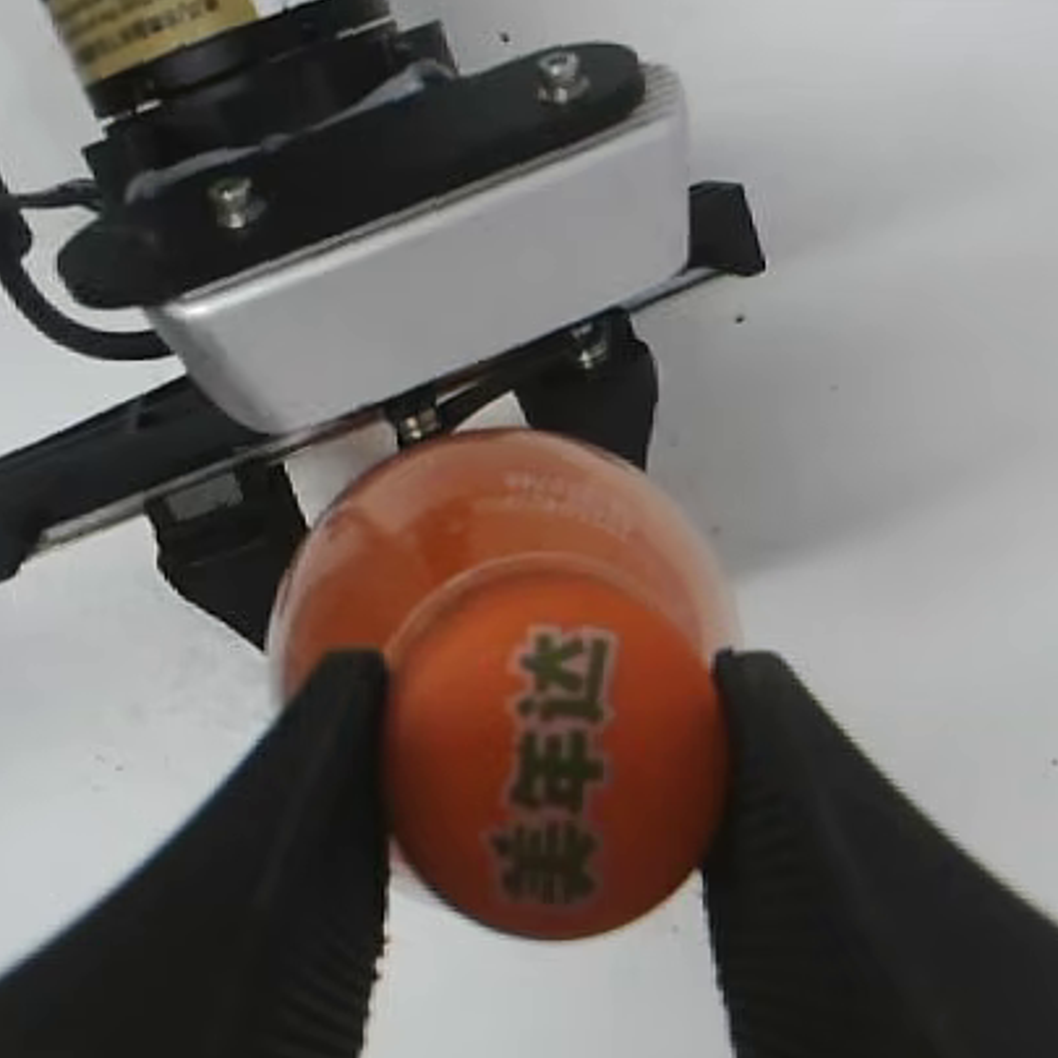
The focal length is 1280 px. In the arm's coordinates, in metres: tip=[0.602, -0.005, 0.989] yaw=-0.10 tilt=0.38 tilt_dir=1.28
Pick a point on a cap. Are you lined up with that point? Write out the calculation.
Cap: at (557, 782)
Where the gripper would land: (555, 749)
Offset right in the picture: about -0.002 m
Offset up in the picture: about 0.003 m
Picture right, in the arm's axes = (cos(yaw), sin(yaw)) = (cos(-0.10), sin(-0.10)) = (0.995, -0.100)
Picture up, in the arm's axes = (-sin(yaw), cos(yaw)) = (0.100, 0.995)
Move = offset right * picture right + offset up * picture up = -0.002 * (0.995, -0.100) + 0.003 * (0.100, 0.995) = (-0.002, 0.003) m
New position = tip + move = (0.602, -0.005) + (-0.002, 0.003) = (0.600, -0.002) m
Distance to move = sqrt((-0.002)^2 + 0.003^2) = 0.004 m
Lined up (within 0.02 m)? 0.004 < 0.02, so yes
